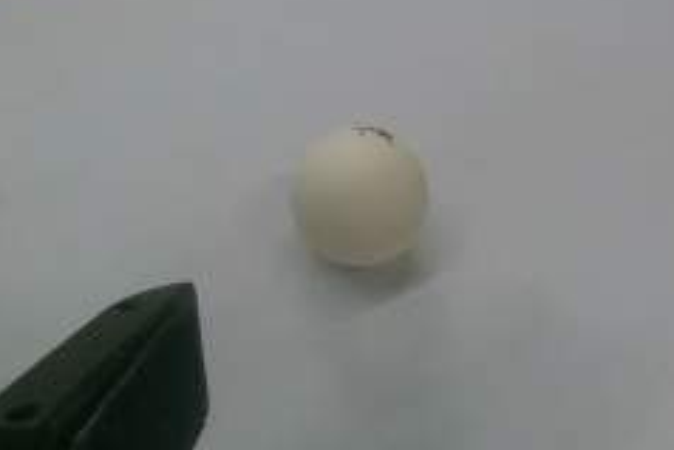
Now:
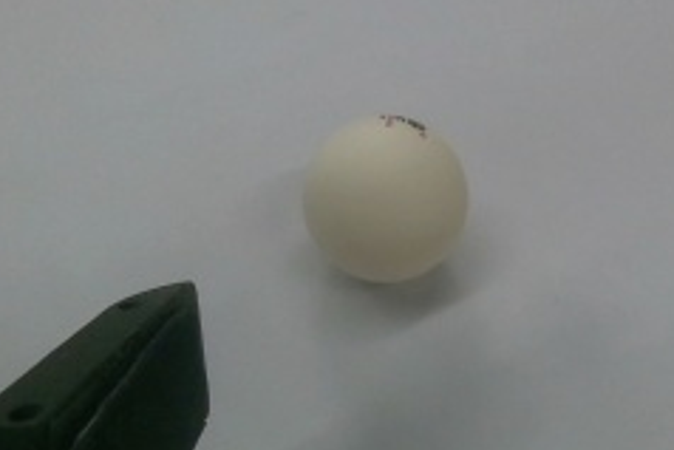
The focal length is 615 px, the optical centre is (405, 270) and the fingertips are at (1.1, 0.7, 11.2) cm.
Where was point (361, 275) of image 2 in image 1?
[341, 268]
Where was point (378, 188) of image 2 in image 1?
[353, 189]
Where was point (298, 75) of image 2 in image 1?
[282, 92]
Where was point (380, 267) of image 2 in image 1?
[357, 263]
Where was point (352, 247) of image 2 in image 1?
[333, 245]
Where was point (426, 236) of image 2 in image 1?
[393, 233]
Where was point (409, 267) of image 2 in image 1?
[380, 262]
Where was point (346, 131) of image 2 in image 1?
[326, 140]
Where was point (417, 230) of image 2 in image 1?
[387, 225]
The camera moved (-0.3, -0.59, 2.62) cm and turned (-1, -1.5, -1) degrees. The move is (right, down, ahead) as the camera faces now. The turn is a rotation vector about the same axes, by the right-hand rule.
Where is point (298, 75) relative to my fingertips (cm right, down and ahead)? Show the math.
In image 1: (282, 92)
Lens distortion: small
Without the rotation = (282, 92) rotated by (1, 1.5, 1) degrees = (301, 79)
Disparity in y = 79 - 75 = 4 px, too small to triangulate
Depth: about 20.3 cm
Right of the camera = (x - centre x) * depth / focal length = (298 - 405) * 20.3 / 615 = -3.5 cm
Down from the camera = (y - centre y) * depth / focal length = (75 - 270) * 20.3 / 615 = -6.4 cm
From the fingertips = (right, down, depth) - fingertips = (-3.5, -6.4, 20.3) - (1.1, 0.7, 11.2) = (-4.6, -7.1, 9.1) cm
Between the fingers? no
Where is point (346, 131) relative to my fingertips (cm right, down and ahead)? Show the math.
In image 1: (326, 140)
Lens distortion: small
Without the rotation = (326, 140) rotated by (1, 1.5, 1) degrees = (344, 128)
Disparity in y = 128 - 131 = -3 px, too small to triangulate
Depth: about 13.8 cm
Right of the camera = (x - centre x) * depth / focal length = (346 - 405) * 13.8 / 615 = -1.3 cm
Down from the camera = (y - centre y) * depth / focal length = (131 - 270) * 13.8 / 615 = -3.1 cm
From the fingertips = (right, down, depth) - fingertips = (-1.3, -3.1, 13.8) - (1.1, 0.7, 11.2) = (-2.4, -3.8, 2.6) cm
Between the fingers? no
